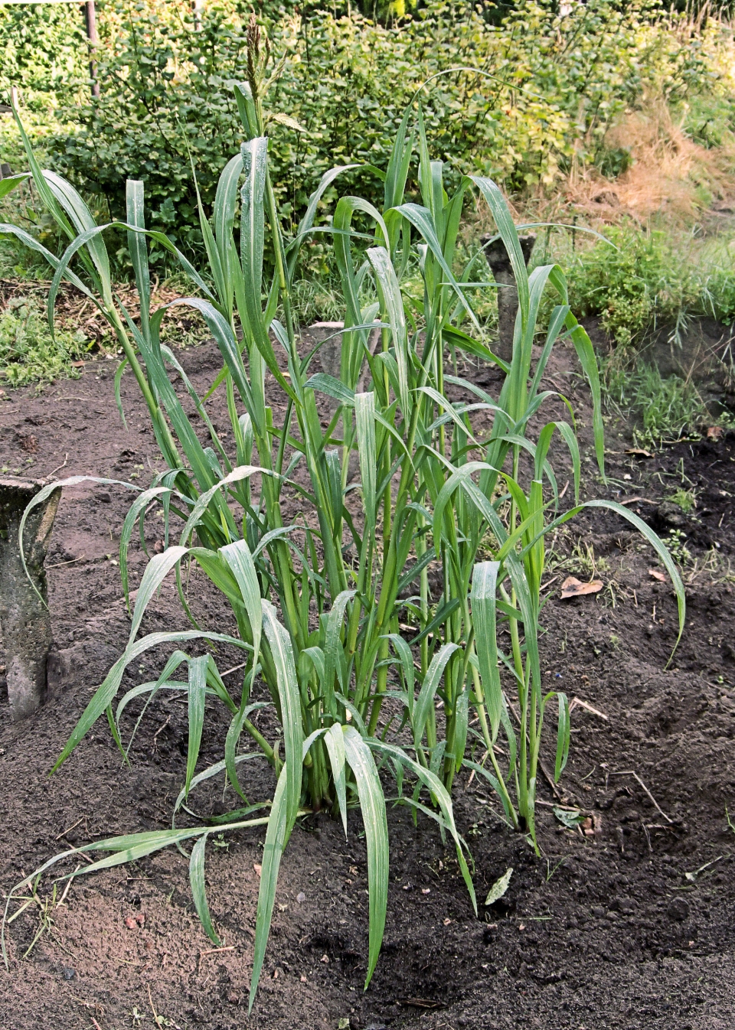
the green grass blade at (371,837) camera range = 1.72 m
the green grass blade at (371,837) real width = 0.03 m
